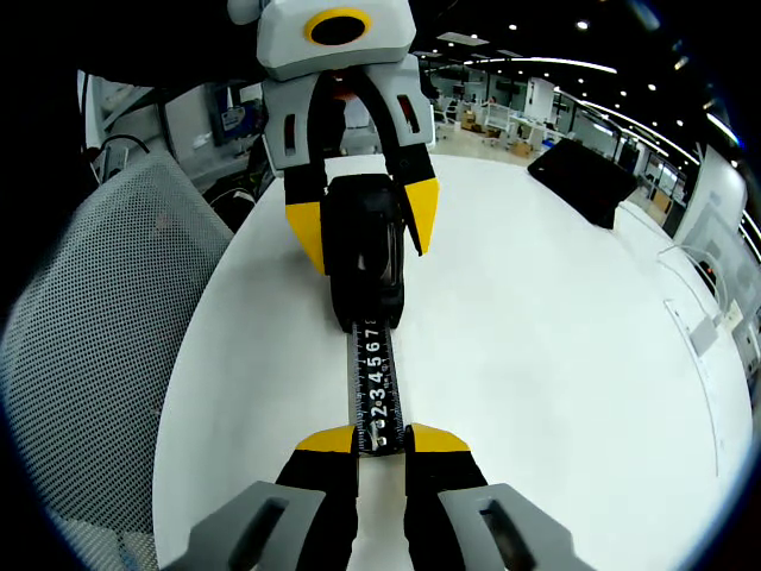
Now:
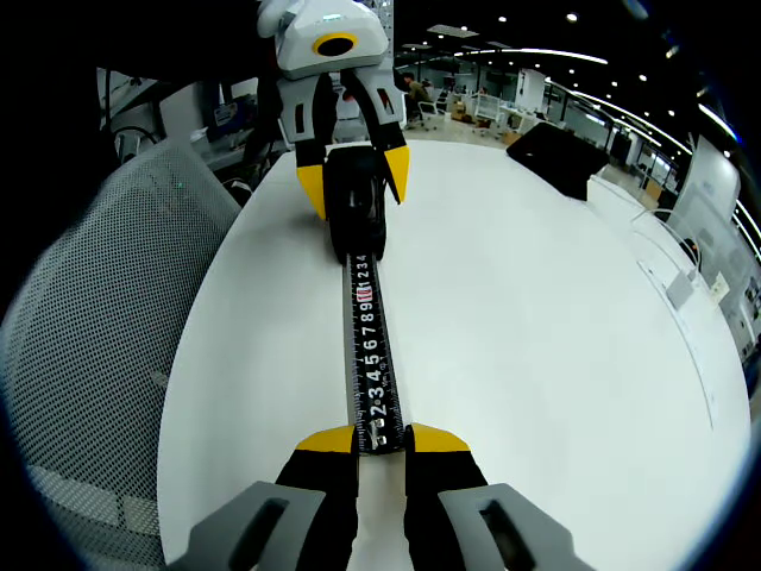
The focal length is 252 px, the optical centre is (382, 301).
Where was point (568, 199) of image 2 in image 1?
[595, 227]
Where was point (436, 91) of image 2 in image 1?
[446, 99]
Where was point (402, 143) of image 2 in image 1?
[429, 174]
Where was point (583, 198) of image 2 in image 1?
[610, 226]
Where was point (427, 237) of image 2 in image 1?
[452, 289]
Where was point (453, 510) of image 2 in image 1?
on the gripper
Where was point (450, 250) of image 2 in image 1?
[479, 308]
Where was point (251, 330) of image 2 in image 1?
[240, 410]
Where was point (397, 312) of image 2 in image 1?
[416, 401]
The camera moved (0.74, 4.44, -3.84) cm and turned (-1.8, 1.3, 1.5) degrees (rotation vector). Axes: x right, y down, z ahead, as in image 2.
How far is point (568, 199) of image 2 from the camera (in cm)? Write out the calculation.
Match in image 1: (595, 227)
Lens distortion: too large to triangulate
Depth ~ 33.8 cm
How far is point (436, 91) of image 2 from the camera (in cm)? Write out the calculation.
Match in image 1: (446, 99)
Lens distortion: too large to triangulate
Depth ~ 324.1 cm
